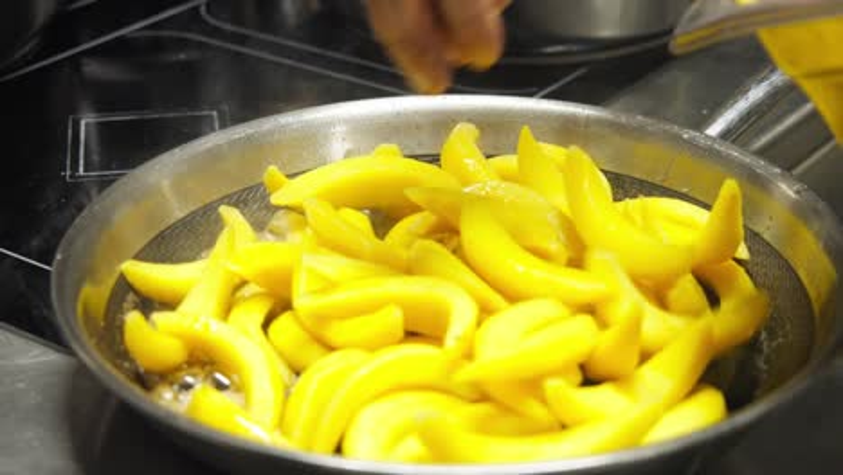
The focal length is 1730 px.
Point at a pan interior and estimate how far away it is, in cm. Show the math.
Pixel: (725, 373)
Opposite edges: (141, 254), (811, 319)
Span in the image = sqrt((811 - 141)^2 + (319 - 254)^2) = 673 px
True span ≈ 23.0 cm
Depth = focal length * true span / span in the image = 1730 * 23.0 / 673 = 59.1 cm
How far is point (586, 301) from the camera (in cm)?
55.4
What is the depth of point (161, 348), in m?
0.563
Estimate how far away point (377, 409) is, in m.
0.531
